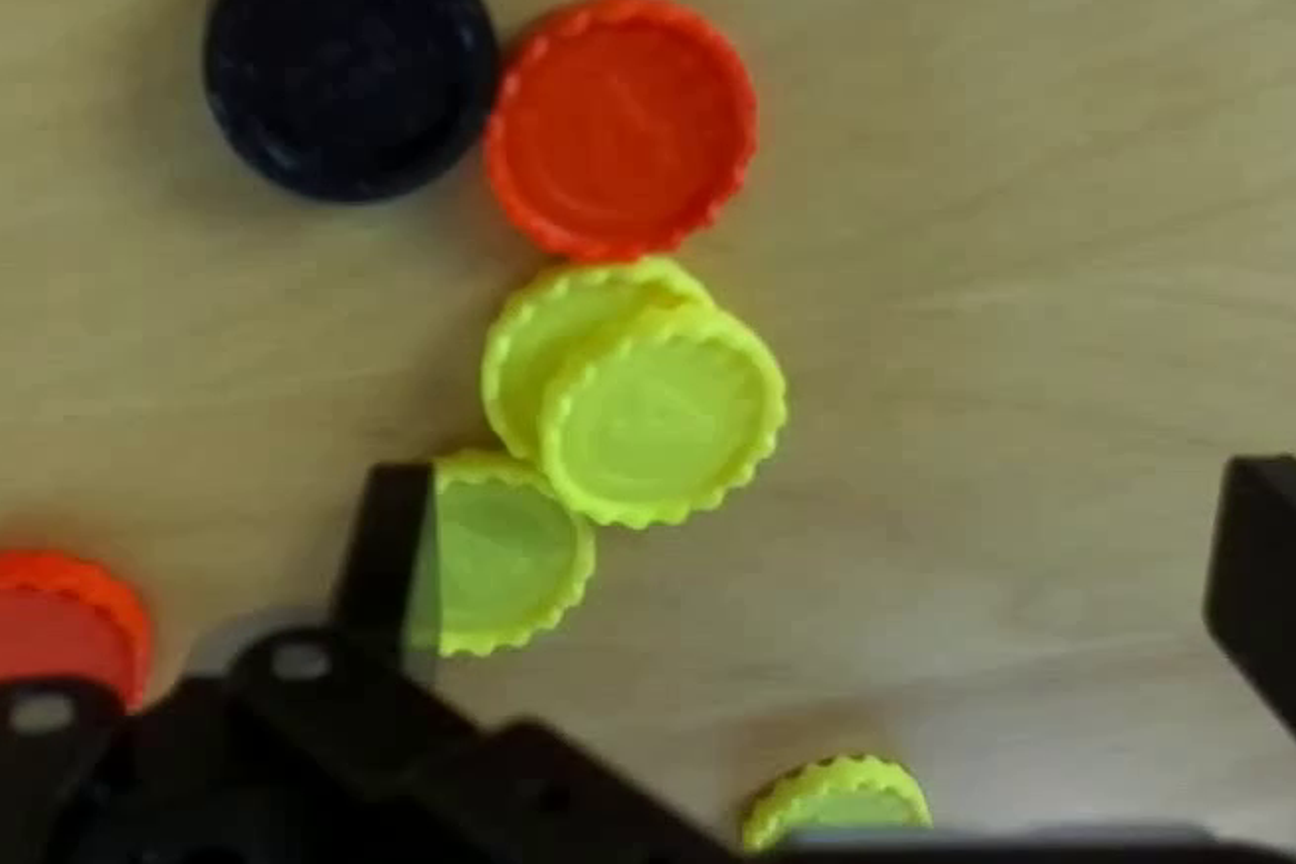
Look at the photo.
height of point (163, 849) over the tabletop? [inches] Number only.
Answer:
3.3
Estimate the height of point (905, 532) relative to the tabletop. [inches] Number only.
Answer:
0.0
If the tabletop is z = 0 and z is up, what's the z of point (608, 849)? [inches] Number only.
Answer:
4.0
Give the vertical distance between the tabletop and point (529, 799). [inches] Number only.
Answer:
3.8
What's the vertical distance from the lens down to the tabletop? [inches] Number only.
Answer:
6.1
